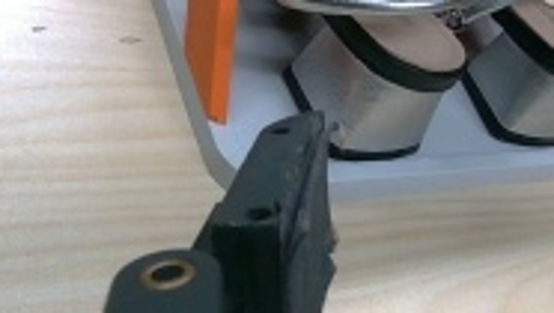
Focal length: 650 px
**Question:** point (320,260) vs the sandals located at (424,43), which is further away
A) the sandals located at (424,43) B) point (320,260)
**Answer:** A)

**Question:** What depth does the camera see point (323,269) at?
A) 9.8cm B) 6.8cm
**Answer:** A)

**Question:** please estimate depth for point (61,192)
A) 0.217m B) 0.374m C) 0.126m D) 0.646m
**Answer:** A)

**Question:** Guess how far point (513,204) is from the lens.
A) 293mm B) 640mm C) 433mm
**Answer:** A)

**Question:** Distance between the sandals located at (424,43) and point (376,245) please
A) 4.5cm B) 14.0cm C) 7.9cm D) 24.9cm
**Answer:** C)

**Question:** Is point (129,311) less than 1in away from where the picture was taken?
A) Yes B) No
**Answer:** B)

